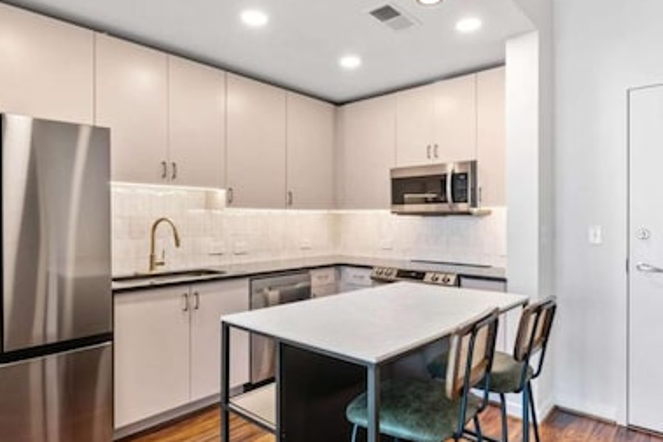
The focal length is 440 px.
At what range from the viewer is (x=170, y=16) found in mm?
2740

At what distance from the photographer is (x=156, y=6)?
103 inches

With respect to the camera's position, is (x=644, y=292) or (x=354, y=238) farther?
(x=354, y=238)

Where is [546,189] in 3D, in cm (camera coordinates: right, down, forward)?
(142, -20, 284)

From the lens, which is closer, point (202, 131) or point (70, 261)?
point (70, 261)

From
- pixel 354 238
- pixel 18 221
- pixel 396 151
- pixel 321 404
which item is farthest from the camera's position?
pixel 354 238

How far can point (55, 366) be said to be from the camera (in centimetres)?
223

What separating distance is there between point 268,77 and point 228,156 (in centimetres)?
83

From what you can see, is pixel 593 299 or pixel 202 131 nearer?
pixel 593 299

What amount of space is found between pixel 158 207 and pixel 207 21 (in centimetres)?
140

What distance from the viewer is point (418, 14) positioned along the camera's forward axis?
2605mm

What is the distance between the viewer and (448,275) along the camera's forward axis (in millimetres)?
3173

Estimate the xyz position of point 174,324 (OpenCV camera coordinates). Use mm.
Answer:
(-991, 661, 2873)

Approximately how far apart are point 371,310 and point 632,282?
1.83m

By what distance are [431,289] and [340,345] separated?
1.17m

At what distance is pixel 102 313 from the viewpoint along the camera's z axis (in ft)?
7.87

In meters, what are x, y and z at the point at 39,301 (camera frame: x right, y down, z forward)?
(-1.38, 0.39, 2.19)

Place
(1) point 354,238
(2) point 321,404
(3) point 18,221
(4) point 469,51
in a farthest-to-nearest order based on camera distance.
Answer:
1. (1) point 354,238
2. (4) point 469,51
3. (3) point 18,221
4. (2) point 321,404

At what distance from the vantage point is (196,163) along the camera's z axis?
130 inches

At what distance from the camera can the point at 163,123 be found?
3118mm

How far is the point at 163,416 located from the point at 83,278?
114 centimetres

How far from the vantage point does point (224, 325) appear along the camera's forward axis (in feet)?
5.62

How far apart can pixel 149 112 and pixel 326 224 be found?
225cm
